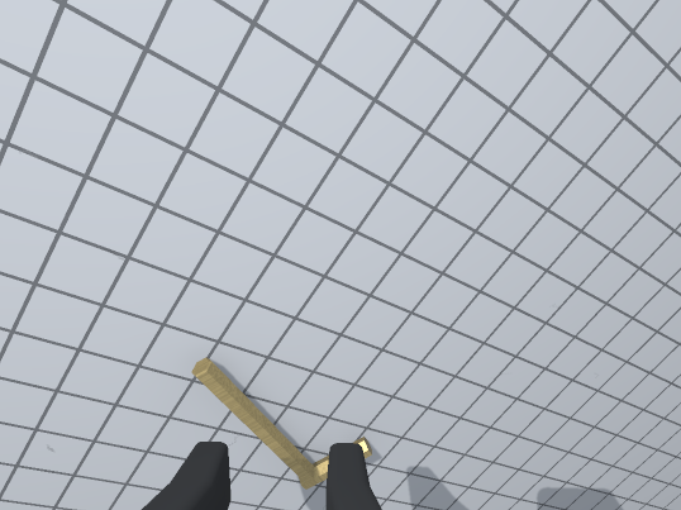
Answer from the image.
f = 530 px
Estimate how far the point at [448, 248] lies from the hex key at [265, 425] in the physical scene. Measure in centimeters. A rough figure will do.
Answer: Approx. 9 centimeters.
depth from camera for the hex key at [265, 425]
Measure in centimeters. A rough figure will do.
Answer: Approx. 19 centimeters.
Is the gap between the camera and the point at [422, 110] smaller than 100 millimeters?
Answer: No.
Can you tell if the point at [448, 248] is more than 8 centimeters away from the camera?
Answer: Yes.
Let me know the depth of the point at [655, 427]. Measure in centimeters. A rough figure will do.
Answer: Approx. 26 centimeters.
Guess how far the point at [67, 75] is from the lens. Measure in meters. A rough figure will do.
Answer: Approx. 0.12 meters.
